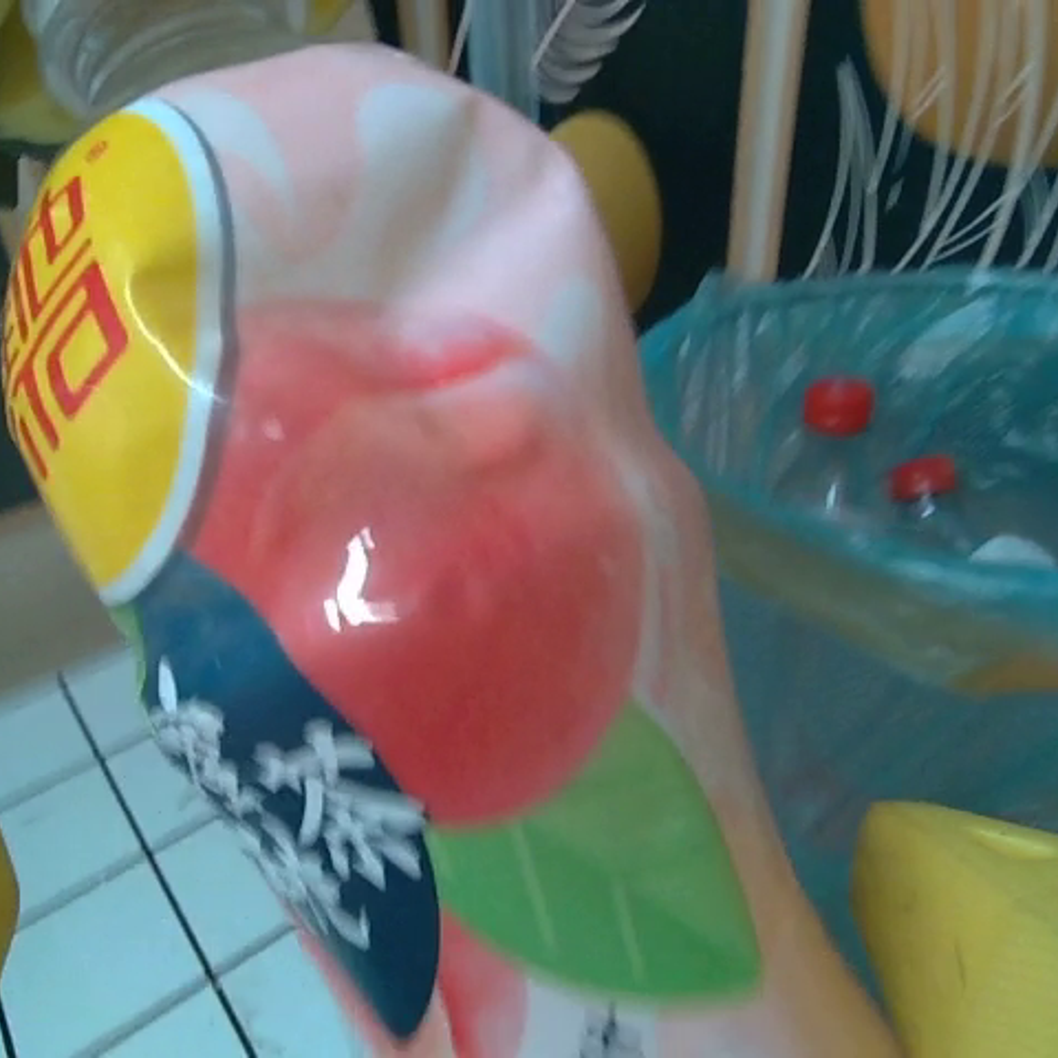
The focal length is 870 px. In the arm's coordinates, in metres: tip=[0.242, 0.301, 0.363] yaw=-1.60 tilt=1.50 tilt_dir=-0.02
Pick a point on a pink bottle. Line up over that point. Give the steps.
Pink bottle: at (408, 574)
Spot straight below the gripper: (426, 859)
Offset right in the image ≈ 0.002 m
Offset up in the image ≈ -0.008 m (measured in the arm's xy plane; from this camera angle, the point appears above the landing spot)
Image right, in the arm's axes = (cos(yaw), sin(yaw)) = (cos(-1.60), sin(-1.60)) = (-0.029, -1.000)
Image up, in the arm's axes = (-sin(yaw), cos(yaw)) = (1.000, -0.029)
Move = offset right × image right + offset up × image up = 0.002 × (-0.029, -1.000) + (-0.008) × (1.000, -0.029) = (-0.008, -0.002) m
New position = tip + move = (0.242, 0.301) + (-0.008, -0.002) = (0.234, 0.299) m
Distance to move = √((-0.008)² + (-0.002)²) = 0.008 m
Lined up already (within 0.02 m)? 0.008 < 0.02, so yes
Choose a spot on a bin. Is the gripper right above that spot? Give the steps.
Bin: at (737, 422)
Spot straight below the gripper: (426, 859)
Offset right in the image ≈ 0.151 m
Offset up in the image ≈ 0.341 m
Image right, in the arm's axes = (cos(yaw), sin(yaw)) = (cos(-1.60), sin(-1.60)) = (-0.029, -1.000)
Image up, in the arm's axes = (-sin(yaw), cos(yaw)) = (1.000, -0.029)
Move = offset right × image right + offset up × image up = 0.151 × (-0.029, -1.000) + 0.341 × (1.000, -0.029) = (0.337, -0.161) m
New position = tip + move = (0.242, 0.301) + (0.337, -0.161) = (0.579, 0.140) m
Distance to move = √(0.337² + (-0.161)²) = 0.373 m
Lined up (within 0.02 m)? 0.373 ≥ 0.02, so no
